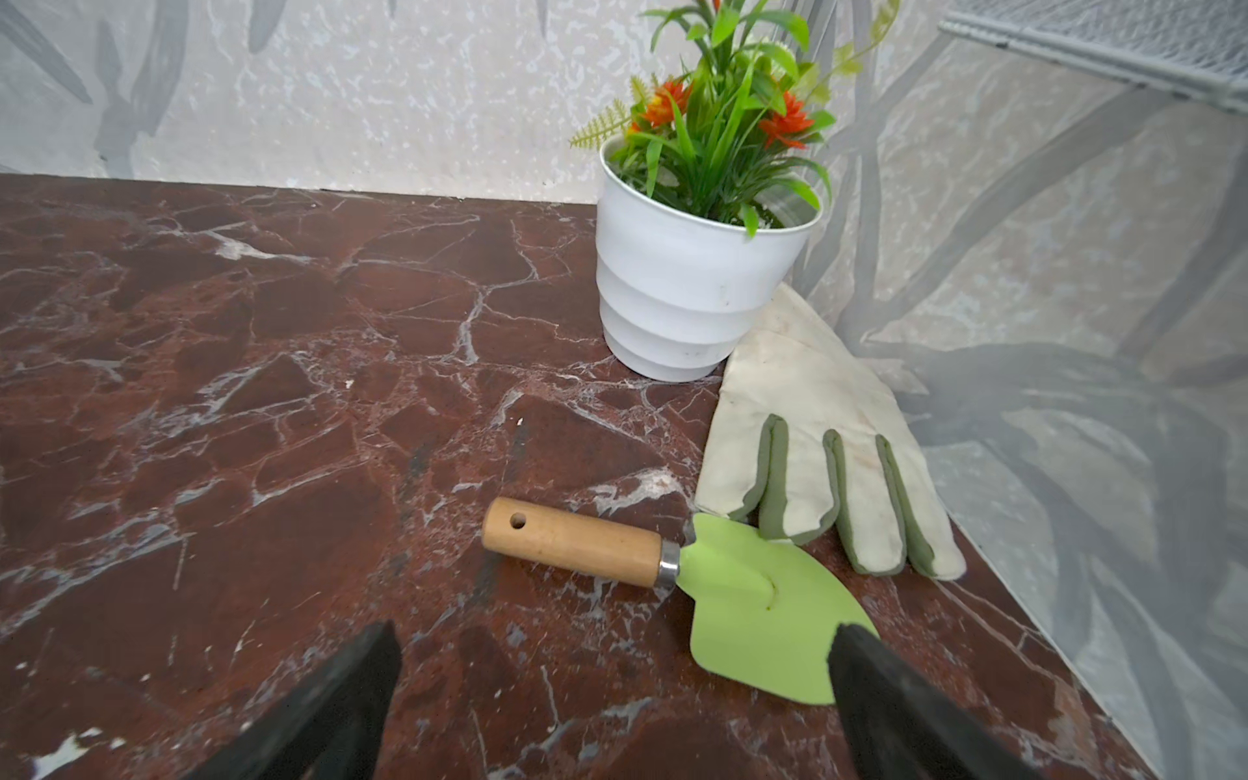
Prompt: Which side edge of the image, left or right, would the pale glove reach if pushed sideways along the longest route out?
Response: left

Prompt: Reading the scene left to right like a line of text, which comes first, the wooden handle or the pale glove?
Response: the wooden handle

